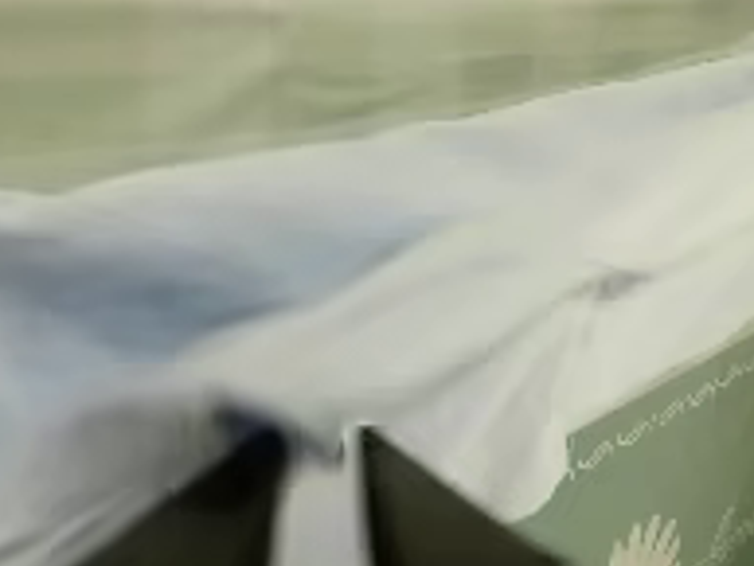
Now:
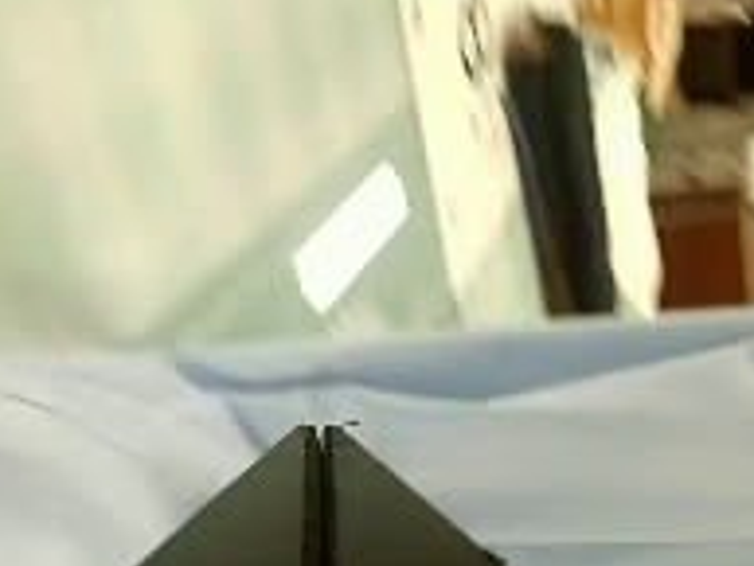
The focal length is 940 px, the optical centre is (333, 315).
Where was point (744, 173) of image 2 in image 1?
out of view
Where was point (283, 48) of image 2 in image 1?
out of view
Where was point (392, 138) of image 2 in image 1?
out of view
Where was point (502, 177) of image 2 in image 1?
out of view
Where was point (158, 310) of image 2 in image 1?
out of view
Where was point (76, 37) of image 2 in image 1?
out of view
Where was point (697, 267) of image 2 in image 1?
out of view
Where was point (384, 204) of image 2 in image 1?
out of view
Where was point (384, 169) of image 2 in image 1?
out of view
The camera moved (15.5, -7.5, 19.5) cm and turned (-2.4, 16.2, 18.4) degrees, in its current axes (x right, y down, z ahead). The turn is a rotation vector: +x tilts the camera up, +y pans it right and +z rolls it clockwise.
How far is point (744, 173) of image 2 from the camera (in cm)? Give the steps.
Match in image 1: out of view, so can't triangulate
Depth ≈ 397.8 cm
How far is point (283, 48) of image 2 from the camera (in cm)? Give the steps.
Match in image 1: out of view, so can't triangulate
Depth ≈ 48.4 cm
